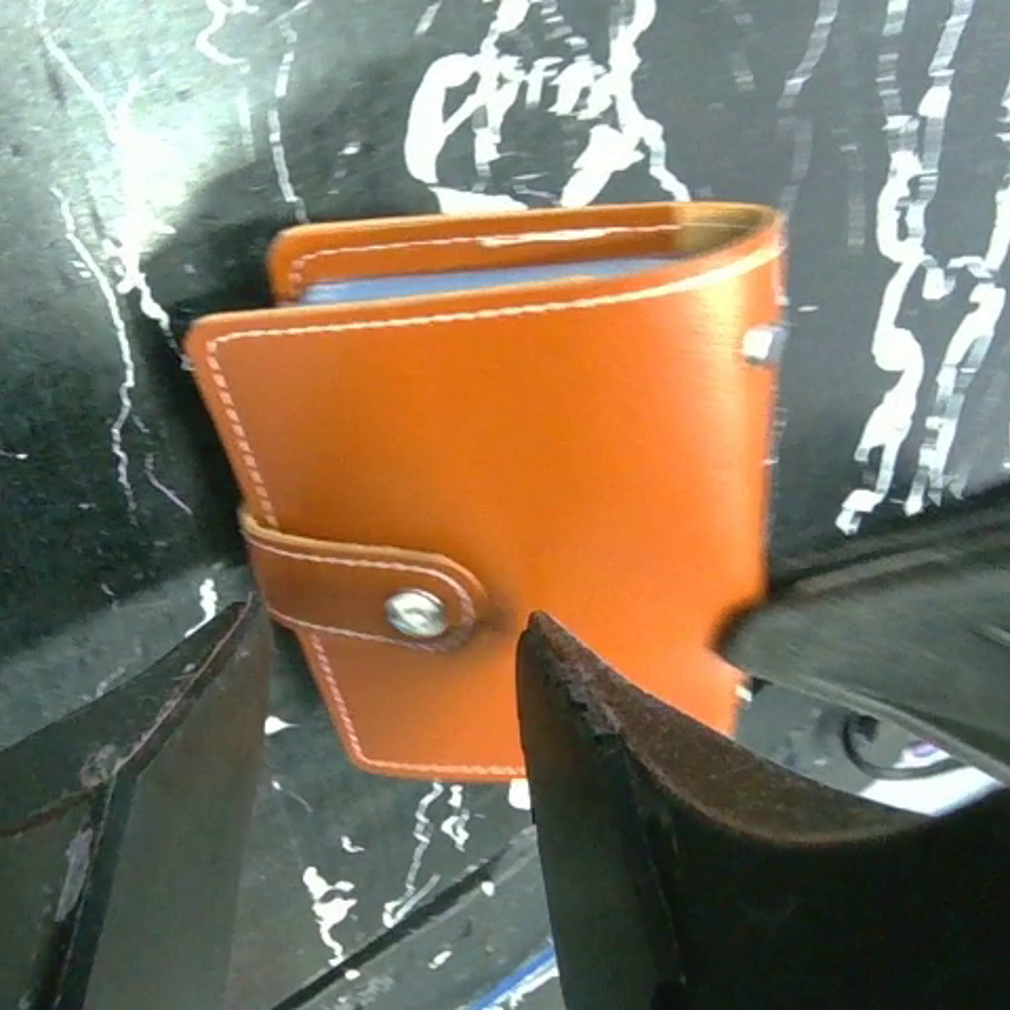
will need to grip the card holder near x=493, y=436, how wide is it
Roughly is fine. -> 8 cm.
